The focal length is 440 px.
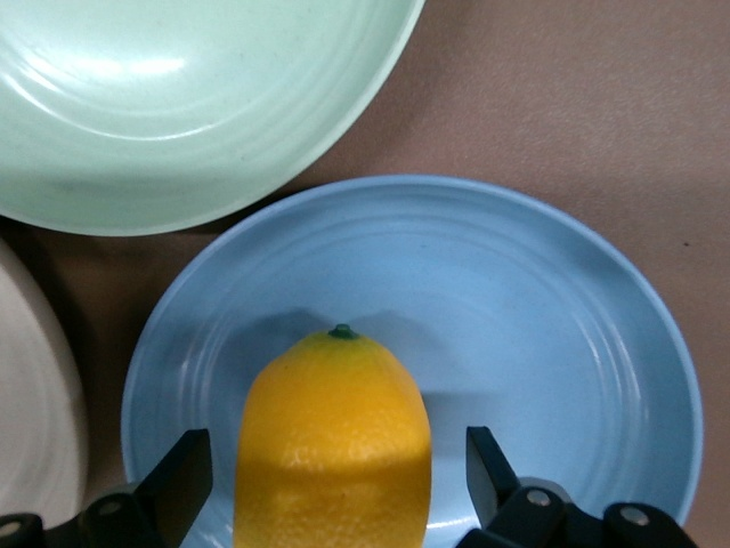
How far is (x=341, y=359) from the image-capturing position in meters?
0.126

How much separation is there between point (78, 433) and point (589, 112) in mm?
212

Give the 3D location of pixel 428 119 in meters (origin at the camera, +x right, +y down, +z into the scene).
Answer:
(0.021, -0.053, 0.150)

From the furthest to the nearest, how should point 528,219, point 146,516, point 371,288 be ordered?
point 371,288 > point 528,219 > point 146,516

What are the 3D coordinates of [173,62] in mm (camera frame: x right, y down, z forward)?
(-63, -69, 142)

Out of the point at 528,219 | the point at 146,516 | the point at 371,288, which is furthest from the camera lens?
the point at 371,288

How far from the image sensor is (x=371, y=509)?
0.365 feet

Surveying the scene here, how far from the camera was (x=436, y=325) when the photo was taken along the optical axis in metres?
0.159

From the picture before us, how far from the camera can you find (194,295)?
145 millimetres

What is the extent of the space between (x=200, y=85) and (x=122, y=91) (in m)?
0.026

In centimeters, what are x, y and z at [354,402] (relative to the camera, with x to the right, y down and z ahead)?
(-0.4, 3.4, 11.7)

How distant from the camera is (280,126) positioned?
5.32 inches

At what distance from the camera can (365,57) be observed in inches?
4.98

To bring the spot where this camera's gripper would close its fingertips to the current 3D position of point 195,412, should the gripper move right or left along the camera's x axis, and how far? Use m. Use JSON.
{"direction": "left", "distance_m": 0.054}

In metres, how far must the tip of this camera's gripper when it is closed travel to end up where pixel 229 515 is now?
0.058

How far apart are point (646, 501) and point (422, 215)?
13.0cm

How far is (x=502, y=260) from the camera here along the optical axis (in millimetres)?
147

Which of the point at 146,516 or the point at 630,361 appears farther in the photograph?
the point at 630,361

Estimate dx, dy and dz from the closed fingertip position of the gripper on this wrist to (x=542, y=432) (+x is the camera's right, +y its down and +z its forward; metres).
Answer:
(0.077, -0.001, 0.002)

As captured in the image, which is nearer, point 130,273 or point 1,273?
point 1,273

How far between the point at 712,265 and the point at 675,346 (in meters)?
0.045

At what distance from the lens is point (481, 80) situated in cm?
14.6

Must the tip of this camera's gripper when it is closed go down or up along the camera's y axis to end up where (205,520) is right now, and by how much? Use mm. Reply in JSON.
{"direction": "down", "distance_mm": 36}

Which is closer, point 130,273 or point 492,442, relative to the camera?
point 492,442

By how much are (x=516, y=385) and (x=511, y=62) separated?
0.369 ft

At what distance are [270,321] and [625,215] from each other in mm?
132

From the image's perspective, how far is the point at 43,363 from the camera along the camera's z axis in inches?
6.23
